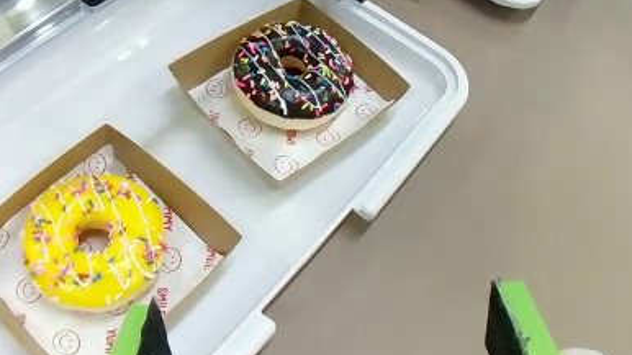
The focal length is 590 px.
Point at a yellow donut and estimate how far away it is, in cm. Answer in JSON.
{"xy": [79, 278], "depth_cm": 33.0}
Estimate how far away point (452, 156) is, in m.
0.47
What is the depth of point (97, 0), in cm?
25.0
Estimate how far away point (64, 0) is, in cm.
24.9
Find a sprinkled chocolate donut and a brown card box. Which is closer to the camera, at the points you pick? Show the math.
Sprinkled chocolate donut: pixel (293, 74), depth ~ 44.8 cm
Brown card box: pixel (185, 203), depth ~ 38.4 cm
Comparison: 38.4 < 44.8
Closer: brown card box
